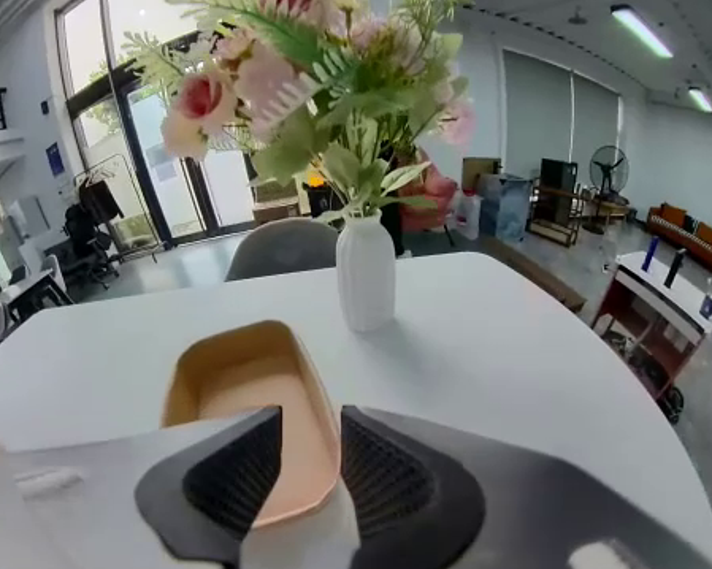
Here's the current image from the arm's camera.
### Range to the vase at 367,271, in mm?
224 mm

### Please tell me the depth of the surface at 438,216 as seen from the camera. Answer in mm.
2080 mm

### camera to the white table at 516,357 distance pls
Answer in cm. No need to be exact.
23 cm

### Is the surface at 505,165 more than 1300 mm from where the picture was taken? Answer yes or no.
yes

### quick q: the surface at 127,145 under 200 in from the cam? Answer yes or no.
yes

